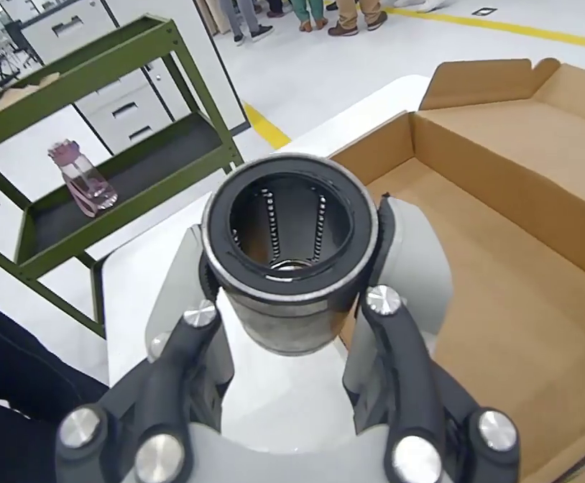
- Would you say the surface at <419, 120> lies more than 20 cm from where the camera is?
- yes
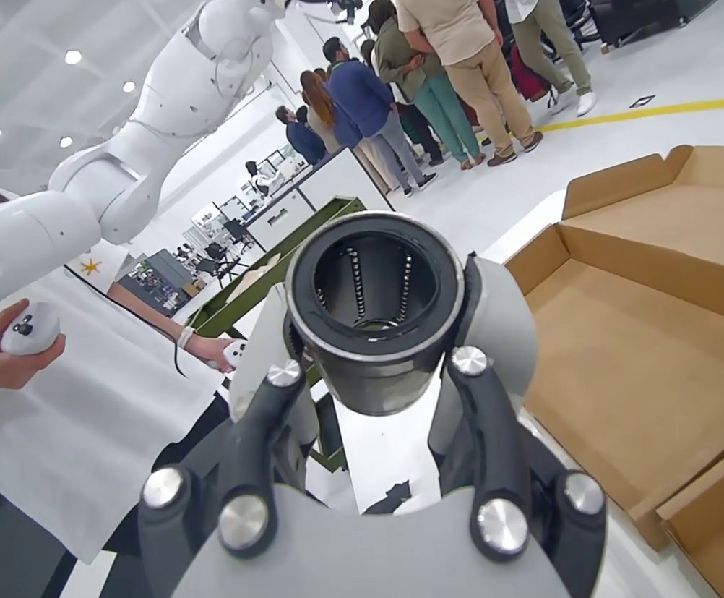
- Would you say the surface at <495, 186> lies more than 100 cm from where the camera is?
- yes
